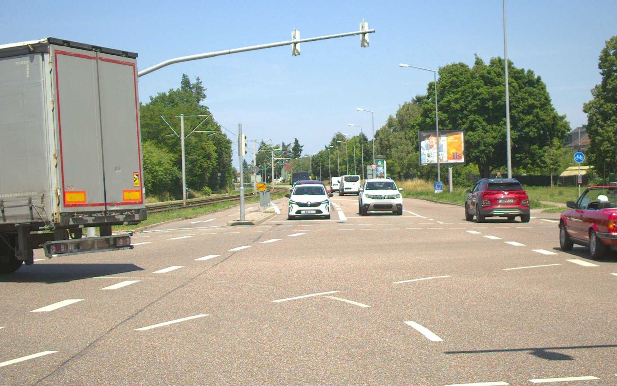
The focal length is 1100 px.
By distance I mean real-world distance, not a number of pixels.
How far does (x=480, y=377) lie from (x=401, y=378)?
62 cm

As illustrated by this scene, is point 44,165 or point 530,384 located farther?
point 44,165

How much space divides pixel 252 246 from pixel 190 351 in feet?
51.9

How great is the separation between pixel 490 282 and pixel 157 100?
678 centimetres

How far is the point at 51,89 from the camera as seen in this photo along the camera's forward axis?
17.3 m

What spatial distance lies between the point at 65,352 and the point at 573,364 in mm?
4476

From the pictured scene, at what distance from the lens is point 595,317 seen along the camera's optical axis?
12.0m

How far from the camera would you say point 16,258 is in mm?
19967

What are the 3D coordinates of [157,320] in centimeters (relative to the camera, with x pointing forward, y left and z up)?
(1225, 166, -145)

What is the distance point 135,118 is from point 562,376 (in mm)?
11548

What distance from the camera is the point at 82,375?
8773 millimetres

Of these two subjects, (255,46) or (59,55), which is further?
(255,46)

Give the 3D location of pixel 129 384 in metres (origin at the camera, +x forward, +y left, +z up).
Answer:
(8.40, 1.35, -1.48)

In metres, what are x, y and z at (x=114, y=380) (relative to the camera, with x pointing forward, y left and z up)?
(8.57, 1.49, -1.48)

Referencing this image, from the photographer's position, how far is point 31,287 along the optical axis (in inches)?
670

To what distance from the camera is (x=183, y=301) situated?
554 inches

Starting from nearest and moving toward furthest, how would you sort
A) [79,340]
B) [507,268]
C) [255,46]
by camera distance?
1. [79,340]
2. [507,268]
3. [255,46]

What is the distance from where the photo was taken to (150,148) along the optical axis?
18.9 metres

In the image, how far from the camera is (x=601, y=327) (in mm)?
11187

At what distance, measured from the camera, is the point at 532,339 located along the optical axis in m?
10.4

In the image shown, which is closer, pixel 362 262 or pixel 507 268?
pixel 507 268

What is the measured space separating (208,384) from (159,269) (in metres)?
11.9

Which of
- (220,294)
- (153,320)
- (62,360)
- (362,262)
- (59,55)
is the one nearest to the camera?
(62,360)
